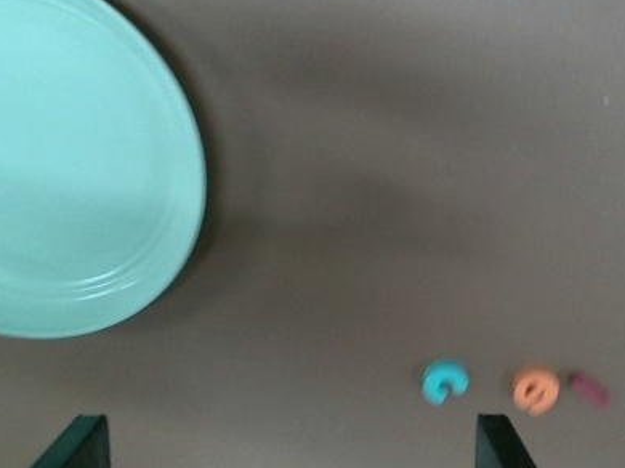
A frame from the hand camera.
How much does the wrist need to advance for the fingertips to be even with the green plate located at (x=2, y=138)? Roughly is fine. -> 161 mm
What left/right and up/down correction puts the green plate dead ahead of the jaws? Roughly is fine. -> 160 mm left and 76 mm up
